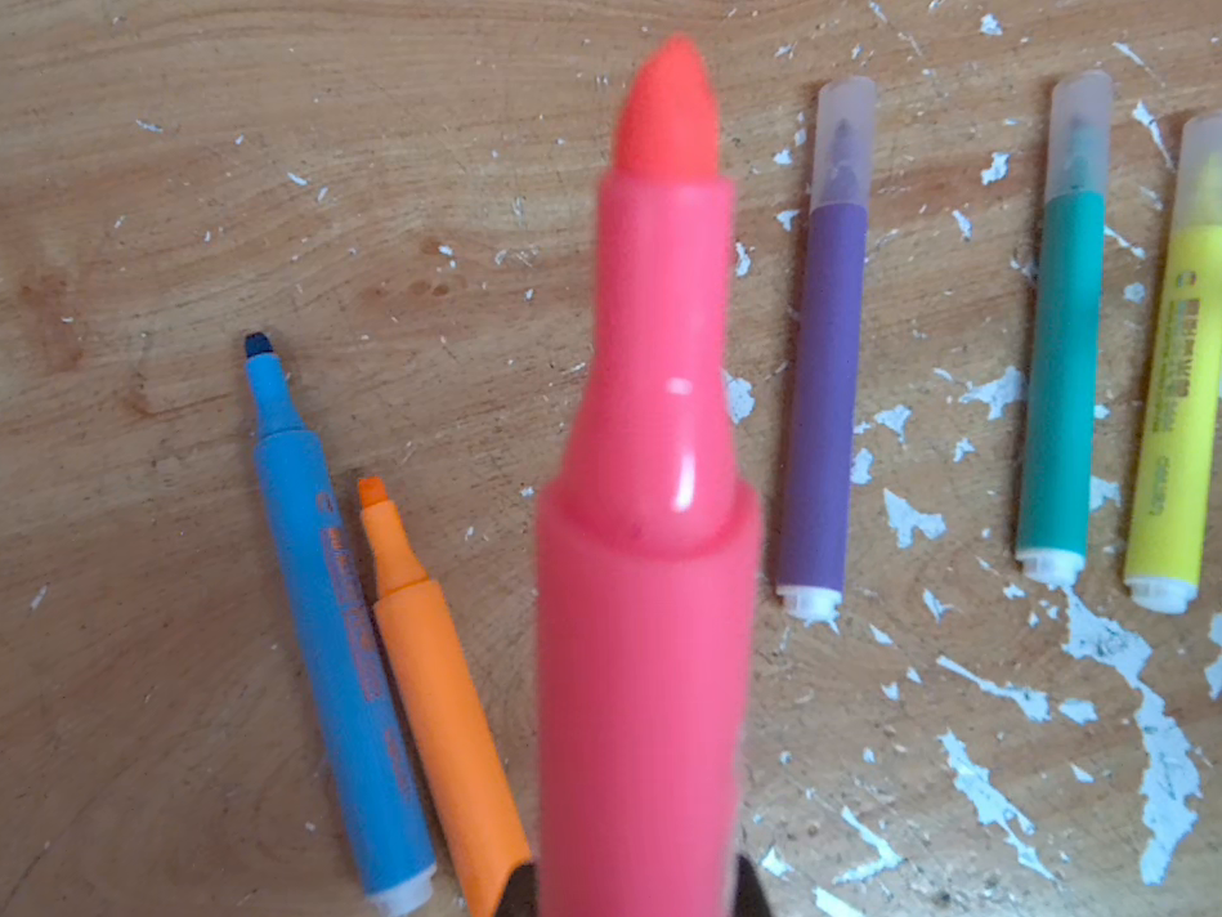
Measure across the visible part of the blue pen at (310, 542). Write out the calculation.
True span ≈ 12.3 cm
Edge pixels: (256, 334), (408, 912)
Span in pixels = √((408 - 256)² + (912 - 334)²) = 598 px
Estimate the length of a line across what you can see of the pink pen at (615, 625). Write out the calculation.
True span ≈ 1.4 cm
Edge pixels: (538, 625), (750, 625)
Span in pixels = 750 - 538 = 212 px
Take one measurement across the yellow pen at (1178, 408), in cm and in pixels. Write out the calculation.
True span ≈ 13.4 cm
Edge pixels: (1158, 612), (1209, 114)
Span in pixels = √((1209 - 1158)² + (612 - 114)²) = 501 px
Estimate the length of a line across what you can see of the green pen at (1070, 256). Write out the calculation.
True span ≈ 13.4 cm
Edge pixels: (1049, 585), (1083, 73)
Span in pixels = √((1083 - 1049)² + (585 - 73)²) = 513 px
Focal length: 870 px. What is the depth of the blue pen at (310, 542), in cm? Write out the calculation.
Depth = focal length × true span / span in pixels = 870 × 12.3 / 598 = 17.9 cm
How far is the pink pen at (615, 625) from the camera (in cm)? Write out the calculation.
Depth = focal length × true span / span in pixels = 870 × 1.4 / 212 = 5.7 cm
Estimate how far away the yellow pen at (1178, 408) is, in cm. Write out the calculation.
Depth = focal length × true span / span in pixels = 870 × 13.4 / 501 = 23.3 cm
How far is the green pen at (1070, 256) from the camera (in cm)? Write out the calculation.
Depth = focal length × true span / span in pixels = 870 × 13.4 / 513 = 22.7 cm
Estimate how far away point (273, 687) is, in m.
0.195
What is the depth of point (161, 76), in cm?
22.7
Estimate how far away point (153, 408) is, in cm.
20.7
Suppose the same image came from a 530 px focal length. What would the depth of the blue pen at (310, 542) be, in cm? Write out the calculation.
Depth = focal length × true span / span in pixels = 530 × 12.3 / 598 = 10.9 cm
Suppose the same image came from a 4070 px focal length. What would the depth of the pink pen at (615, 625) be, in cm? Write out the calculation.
Depth = focal length × true span / span in pixels = 4070 × 1.4 / 212 = 26.9 cm
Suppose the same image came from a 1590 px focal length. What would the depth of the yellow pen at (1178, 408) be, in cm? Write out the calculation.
Depth = focal length × true span / span in pixels = 1590 × 13.4 / 501 = 42.5 cm
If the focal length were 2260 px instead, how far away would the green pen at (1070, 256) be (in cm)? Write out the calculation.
Depth = focal length × true span / span in pixels = 2260 × 13.4 / 513 = 59.0 cm
